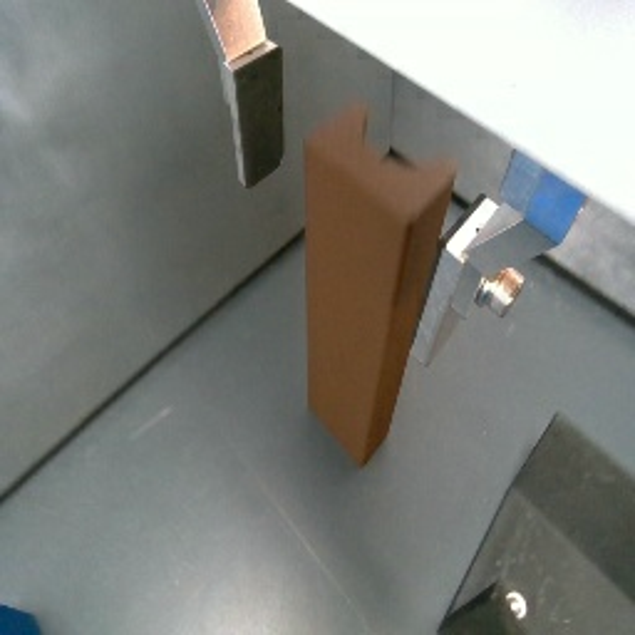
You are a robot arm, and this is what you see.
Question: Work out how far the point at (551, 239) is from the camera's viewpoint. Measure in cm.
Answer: ~8.8 cm

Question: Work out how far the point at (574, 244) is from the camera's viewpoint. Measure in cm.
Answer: ~29.8 cm

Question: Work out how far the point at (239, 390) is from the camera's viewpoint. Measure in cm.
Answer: ~26.3 cm

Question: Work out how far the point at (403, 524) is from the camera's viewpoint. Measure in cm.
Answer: ~22.2 cm

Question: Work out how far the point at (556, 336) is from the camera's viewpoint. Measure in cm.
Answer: ~28.3 cm

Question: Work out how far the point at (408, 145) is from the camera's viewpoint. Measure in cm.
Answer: ~36.7 cm

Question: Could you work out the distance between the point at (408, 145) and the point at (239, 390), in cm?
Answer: ~23.7 cm

